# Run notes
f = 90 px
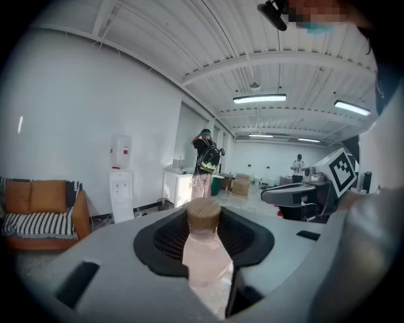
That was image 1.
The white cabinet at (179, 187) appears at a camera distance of 170 centimeters.
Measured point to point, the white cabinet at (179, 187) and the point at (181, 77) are 236 centimeters apart.
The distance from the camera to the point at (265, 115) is 259 centimeters.
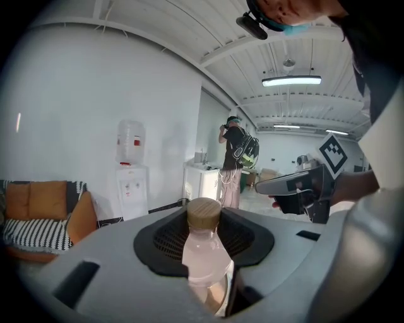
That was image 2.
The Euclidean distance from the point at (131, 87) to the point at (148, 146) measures 82 centimeters.
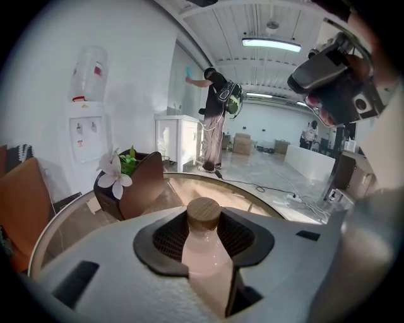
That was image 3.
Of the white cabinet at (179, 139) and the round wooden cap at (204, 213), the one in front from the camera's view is the round wooden cap.
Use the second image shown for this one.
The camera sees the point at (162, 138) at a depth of 132 centimeters.
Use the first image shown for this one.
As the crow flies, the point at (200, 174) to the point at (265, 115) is 283 centimeters.
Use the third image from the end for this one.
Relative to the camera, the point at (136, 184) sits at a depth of 145 centimeters.
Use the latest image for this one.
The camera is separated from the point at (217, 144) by 138 centimeters.
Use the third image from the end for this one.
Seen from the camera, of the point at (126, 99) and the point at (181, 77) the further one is the point at (181, 77).
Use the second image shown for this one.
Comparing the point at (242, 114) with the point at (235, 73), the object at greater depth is the point at (242, 114).
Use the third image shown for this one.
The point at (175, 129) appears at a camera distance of 115 centimeters.
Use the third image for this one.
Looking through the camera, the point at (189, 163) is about 178 centimeters away.
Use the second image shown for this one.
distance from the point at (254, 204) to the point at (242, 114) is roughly 316 centimeters
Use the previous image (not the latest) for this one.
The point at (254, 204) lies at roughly 189 centimeters from the camera.
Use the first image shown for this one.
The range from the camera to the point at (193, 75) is 156 centimeters.
